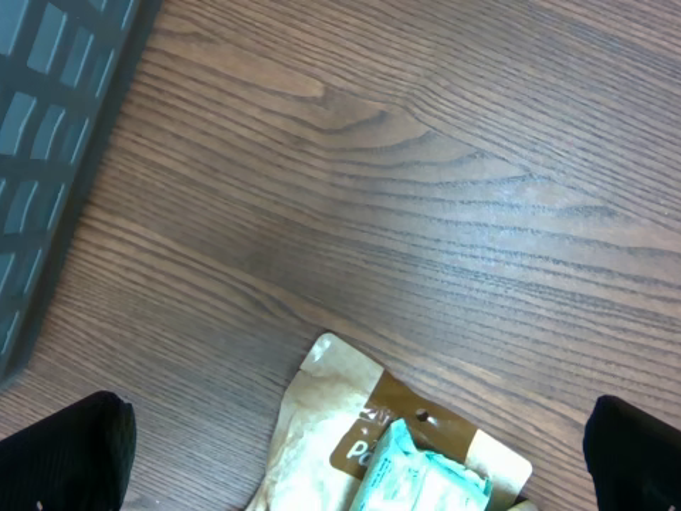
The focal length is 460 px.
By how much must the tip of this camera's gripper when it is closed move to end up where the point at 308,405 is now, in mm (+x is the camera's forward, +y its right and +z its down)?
(172, -19, 53)

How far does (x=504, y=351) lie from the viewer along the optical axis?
0.278 m

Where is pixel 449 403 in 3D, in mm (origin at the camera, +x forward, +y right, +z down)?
(282, 67, 91)

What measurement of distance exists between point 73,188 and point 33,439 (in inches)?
8.64

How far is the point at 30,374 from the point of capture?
0.295 metres

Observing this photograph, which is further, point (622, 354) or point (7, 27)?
point (622, 354)

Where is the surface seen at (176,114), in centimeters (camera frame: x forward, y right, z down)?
(27.8, -9.9, -8.5)

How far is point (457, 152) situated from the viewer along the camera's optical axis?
0.272 meters

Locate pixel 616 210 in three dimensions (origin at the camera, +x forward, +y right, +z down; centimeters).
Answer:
(26.9, 16.4, -2.7)

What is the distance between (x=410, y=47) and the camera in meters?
0.269

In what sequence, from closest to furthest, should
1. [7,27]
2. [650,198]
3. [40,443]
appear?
1. [40,443]
2. [7,27]
3. [650,198]

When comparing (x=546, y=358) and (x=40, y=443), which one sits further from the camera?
(x=546, y=358)

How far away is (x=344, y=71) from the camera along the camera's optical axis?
272 mm

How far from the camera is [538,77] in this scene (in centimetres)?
26.7

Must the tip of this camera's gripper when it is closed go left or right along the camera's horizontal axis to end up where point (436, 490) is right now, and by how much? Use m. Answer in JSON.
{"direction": "right", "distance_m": 0.052}

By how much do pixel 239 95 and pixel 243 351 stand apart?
0.508ft

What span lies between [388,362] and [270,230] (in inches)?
4.24

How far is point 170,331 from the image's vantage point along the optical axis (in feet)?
0.944

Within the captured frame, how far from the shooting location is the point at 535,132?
269 mm

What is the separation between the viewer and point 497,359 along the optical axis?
279mm

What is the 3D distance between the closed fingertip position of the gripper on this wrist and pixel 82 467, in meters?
0.050

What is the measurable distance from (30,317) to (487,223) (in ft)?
0.896

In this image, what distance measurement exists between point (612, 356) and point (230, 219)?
9.70 inches

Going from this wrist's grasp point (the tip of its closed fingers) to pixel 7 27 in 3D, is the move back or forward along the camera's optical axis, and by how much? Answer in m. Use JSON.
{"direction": "forward", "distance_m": 0.068}

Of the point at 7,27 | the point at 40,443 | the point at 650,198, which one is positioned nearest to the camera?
the point at 40,443

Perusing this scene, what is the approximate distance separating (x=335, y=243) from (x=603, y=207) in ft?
0.528
